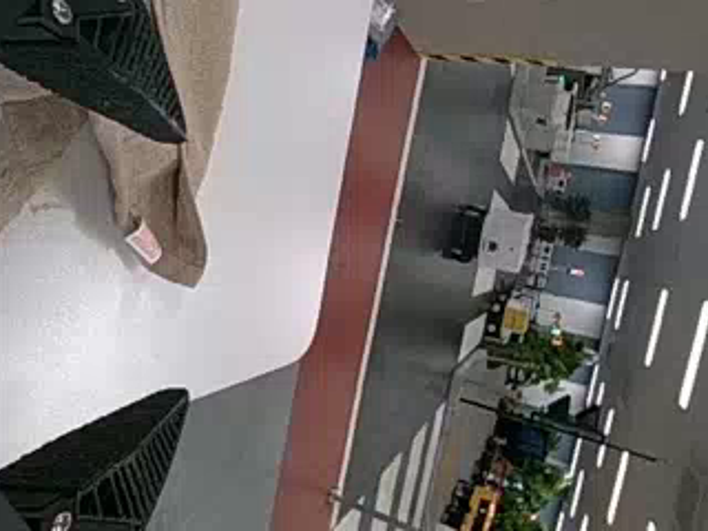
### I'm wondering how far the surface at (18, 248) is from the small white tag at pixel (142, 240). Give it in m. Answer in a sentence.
The real-world distance between the small white tag at pixel (142, 240) and the surface at (18, 248) is approximately 0.06 metres.

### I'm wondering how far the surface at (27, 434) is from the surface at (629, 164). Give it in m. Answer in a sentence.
The real-world distance between the surface at (629, 164) and the surface at (27, 434) is approximately 14.27 metres.

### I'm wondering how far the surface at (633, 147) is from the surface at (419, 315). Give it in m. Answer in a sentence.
The real-world distance between the surface at (419, 315) and the surface at (633, 147) is approximately 10.86 metres.

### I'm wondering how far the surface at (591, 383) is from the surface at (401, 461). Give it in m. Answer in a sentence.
The real-world distance between the surface at (401, 461) and the surface at (591, 383) is approximately 9.21 metres.

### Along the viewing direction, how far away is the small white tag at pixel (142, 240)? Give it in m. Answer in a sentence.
The range from the camera to the small white tag at pixel (142, 240) is 0.28 metres.

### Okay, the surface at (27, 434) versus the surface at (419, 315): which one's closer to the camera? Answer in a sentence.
Between the surface at (27, 434) and the surface at (419, 315), the one more in the foreground is the surface at (27, 434).

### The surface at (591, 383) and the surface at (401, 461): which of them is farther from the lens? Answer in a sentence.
As for the surface at (591, 383) and the surface at (401, 461), the farther away is the surface at (591, 383).

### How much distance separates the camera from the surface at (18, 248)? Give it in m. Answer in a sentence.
The depth of the surface at (18, 248) is 0.24 metres.

